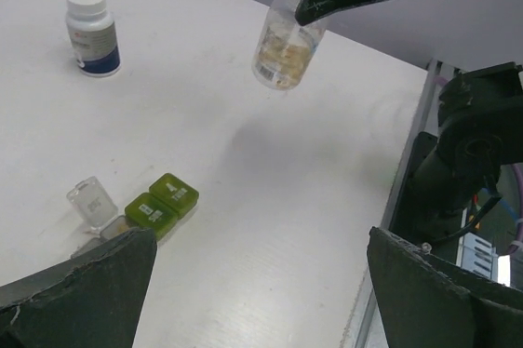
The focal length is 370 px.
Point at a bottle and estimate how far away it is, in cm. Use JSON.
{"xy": [89, 22], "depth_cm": 39.0}
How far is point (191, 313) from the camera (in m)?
0.293
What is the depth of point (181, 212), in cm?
32.5
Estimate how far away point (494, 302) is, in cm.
7.4
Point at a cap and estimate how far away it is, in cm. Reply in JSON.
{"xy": [84, 1], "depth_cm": 37.9}
